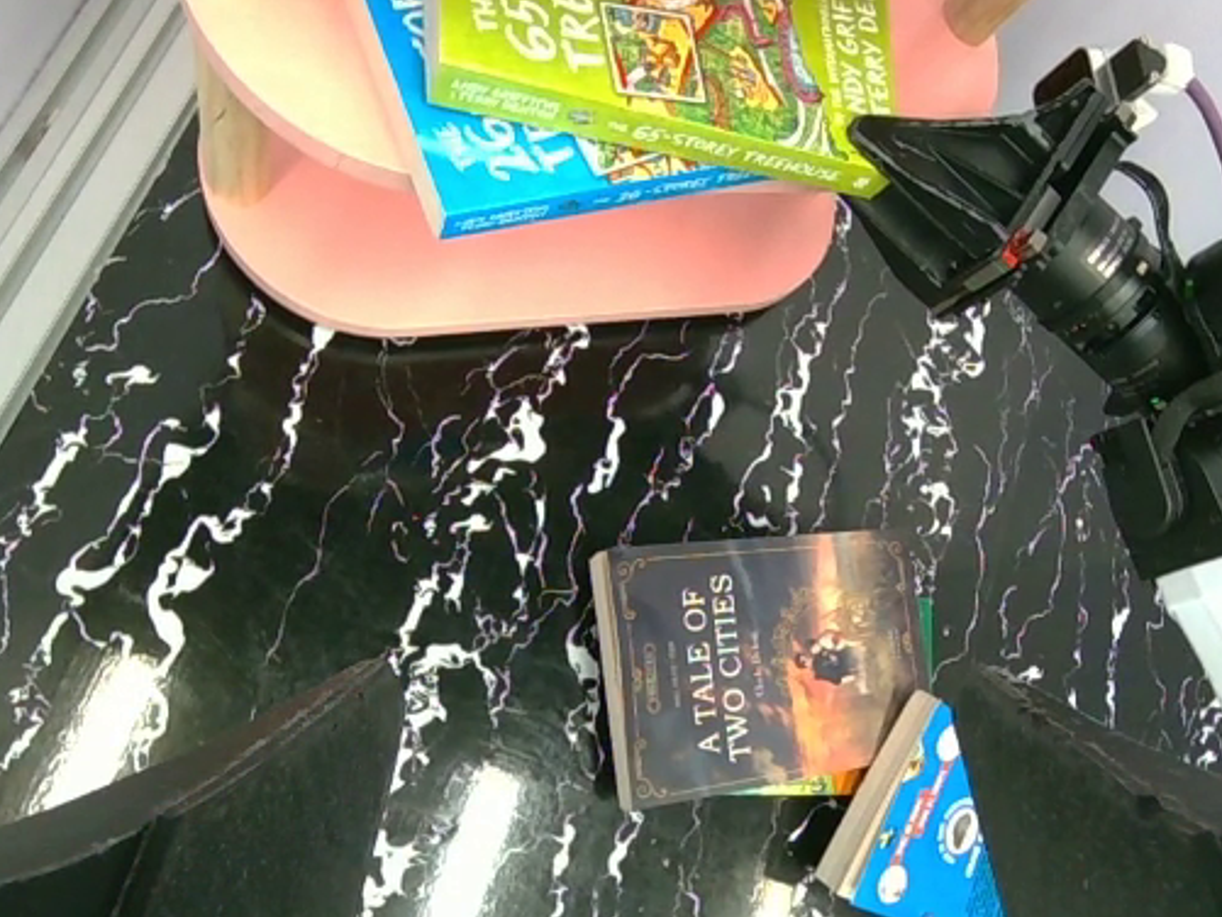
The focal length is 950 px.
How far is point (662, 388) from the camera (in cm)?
61.8
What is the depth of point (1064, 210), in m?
0.41
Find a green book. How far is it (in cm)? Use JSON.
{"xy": [725, 64], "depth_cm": 37.9}
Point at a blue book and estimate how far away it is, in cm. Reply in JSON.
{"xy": [486, 174], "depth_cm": 35.8}
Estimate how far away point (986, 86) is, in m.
0.50
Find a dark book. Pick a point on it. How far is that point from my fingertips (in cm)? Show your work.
Where the fingertips would meet: at (686, 683), depth ~ 14.9 cm
Dark book: at (762, 659), depth ~ 56.4 cm
Ahead = object depth - fingertip depth = 56.4 - 14.9 = 41.5 cm
Right of the fingertips ~ 3.9 cm
Down from the fingertips ~ 4.0 cm
Distance = sqrt(ahead**2 + right**2 + down**2) = sqrt(41.5**2 + 3.9**2 + 4.0**2) = 41.9 cm
